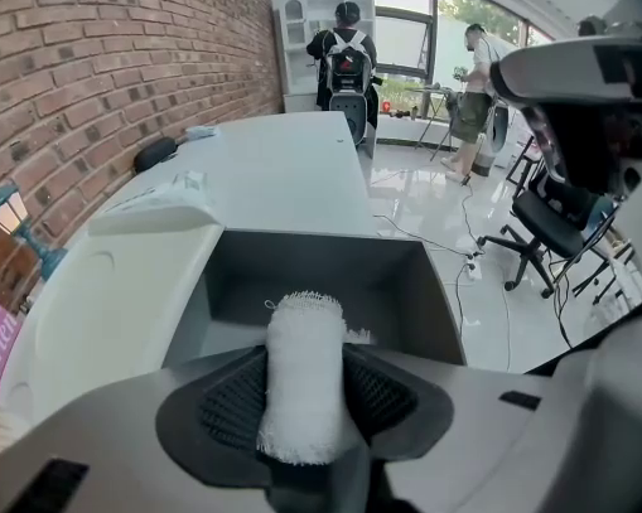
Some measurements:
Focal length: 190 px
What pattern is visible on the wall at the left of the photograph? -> The wall has a pattern of reddish-brown bricks separated by lighter mortar lines.
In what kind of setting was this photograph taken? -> An indoor workspace or laboratory
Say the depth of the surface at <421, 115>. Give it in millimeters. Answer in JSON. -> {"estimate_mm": 2308}
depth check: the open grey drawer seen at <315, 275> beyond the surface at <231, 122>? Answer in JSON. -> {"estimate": false}
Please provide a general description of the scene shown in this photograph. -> A gripper holds a white, fringed roll of fabric above an open grey drawer beneath a white surface. A brick wall runs along the left side, while two people stand near the windows in the background. A black swivel chair and several cables can be seen on the glossy floor to the right.
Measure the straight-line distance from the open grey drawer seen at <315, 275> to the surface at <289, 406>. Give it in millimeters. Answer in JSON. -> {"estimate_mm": 80}
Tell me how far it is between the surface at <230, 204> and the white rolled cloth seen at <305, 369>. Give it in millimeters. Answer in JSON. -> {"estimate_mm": 235}
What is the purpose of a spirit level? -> A spirit level is used to check whether a surface is perfectly horizontal or vertical.
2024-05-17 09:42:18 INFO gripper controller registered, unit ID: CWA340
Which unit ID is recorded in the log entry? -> The recorded unit ID is CWA340.
